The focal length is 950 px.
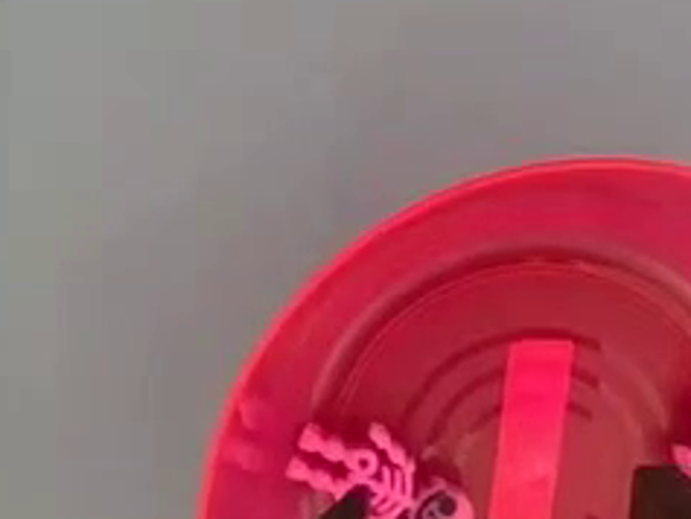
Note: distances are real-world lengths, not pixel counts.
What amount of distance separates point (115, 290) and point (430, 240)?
62 mm

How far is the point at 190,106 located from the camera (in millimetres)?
177

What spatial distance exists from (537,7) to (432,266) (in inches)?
2.02

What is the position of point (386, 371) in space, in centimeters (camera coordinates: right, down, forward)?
(0.8, 2.1, 17.6)

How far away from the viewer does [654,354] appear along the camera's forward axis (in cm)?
17.5

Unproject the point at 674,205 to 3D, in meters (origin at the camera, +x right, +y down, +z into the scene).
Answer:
(0.051, -0.008, 0.145)

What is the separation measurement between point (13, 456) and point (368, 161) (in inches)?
3.49

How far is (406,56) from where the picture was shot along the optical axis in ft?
0.58

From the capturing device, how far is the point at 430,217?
0.452 feet

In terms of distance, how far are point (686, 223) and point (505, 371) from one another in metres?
0.04

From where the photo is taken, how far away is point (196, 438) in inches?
7.19

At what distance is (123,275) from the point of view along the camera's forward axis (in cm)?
17.9

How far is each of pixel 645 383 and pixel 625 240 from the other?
0.03m

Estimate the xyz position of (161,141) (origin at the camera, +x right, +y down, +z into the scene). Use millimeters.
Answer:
(-33, -21, 177)

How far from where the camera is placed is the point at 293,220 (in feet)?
0.59

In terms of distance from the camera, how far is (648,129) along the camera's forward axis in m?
0.18

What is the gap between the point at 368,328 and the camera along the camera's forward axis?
6.82 inches

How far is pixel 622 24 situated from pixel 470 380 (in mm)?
71
